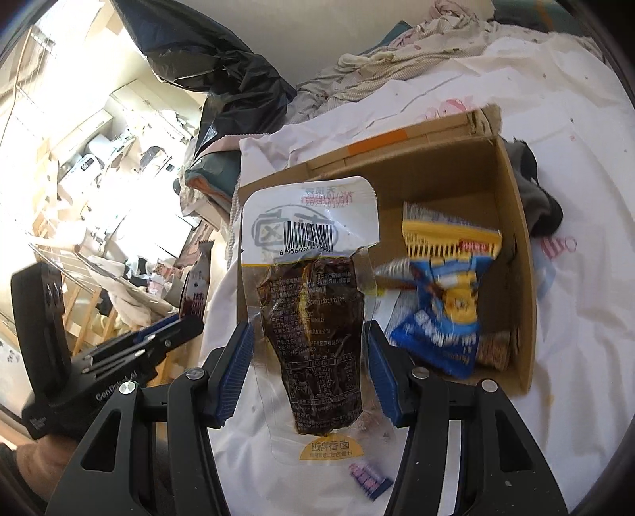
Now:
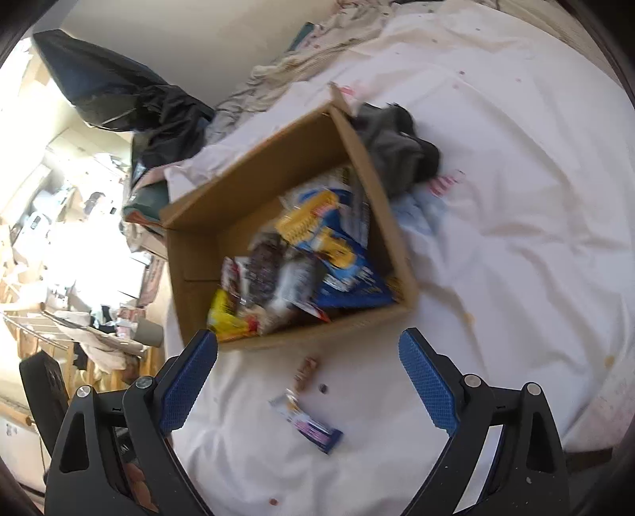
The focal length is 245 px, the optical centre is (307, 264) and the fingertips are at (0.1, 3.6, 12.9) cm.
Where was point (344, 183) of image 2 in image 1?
[478, 218]
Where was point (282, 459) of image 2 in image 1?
[318, 491]
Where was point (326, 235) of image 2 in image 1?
[467, 279]
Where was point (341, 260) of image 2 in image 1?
[455, 312]
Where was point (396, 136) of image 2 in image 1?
[525, 181]
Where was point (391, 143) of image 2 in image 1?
[522, 188]
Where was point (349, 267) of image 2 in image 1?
[461, 324]
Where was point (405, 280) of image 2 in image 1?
[531, 358]
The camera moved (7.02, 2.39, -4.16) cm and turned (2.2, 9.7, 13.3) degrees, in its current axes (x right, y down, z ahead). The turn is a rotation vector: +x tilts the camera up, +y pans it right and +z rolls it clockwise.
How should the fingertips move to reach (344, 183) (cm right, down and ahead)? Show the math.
Same point in image 1: (478, 218)
Lens distortion: too large to triangulate
Estimated depth: about 24.8 cm
Right of the camera: about 3.9 cm
Down from the camera: about -8.6 cm
From the fingertips = (right, down, depth) - fingertips = (3.9, -8.6, 24.8) - (0.1, 3.6, 12.9) = (3.8, -12.2, 11.9) cm
Between the fingers? no
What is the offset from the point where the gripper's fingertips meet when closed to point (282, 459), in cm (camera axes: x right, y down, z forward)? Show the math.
Same point in image 1: (318, 491)
Lens distortion: too large to triangulate
Estimated depth: about 22.4 cm
Right of the camera: about -3.0 cm
Down from the camera: about 23.3 cm
From the fingertips = (right, down, depth) - fingertips = (-3.0, 23.3, 22.4) - (0.1, 3.6, 12.9) = (-3.1, 19.7, 9.5) cm
Between the fingers? no
